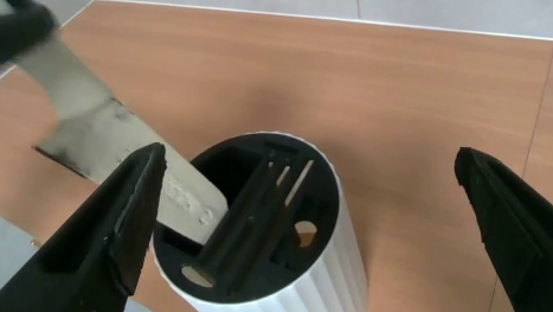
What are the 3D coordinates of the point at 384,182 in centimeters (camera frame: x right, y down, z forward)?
(13.9, 3.4, 49.9)

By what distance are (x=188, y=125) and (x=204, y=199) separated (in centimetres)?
41.9

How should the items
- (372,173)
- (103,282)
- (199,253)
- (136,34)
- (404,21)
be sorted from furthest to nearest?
(136,34) → (404,21) → (372,173) → (199,253) → (103,282)

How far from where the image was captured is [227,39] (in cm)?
82.4

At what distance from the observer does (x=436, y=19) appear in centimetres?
65.2

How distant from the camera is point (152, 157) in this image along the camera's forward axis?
0.363ft

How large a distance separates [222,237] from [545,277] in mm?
220

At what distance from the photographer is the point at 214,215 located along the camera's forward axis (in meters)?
0.28

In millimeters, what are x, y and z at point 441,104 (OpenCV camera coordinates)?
(237, -74, 556)

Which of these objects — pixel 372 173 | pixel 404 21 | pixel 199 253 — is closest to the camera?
pixel 199 253

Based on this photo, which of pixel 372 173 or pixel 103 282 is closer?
pixel 103 282

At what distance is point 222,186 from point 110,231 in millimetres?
240

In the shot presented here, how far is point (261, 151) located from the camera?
315 mm

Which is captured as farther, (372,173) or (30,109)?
(30,109)

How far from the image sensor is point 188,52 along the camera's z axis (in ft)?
2.73

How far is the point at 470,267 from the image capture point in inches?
15.93

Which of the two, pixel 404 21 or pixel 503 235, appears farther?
pixel 404 21

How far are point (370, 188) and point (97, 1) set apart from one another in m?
1.01

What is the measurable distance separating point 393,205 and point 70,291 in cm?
44.5

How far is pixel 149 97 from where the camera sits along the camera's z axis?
2.494ft

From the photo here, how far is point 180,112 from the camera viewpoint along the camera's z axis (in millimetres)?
707

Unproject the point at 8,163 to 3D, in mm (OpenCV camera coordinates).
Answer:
(-515, 14, 751)

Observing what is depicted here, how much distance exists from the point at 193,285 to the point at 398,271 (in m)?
0.25
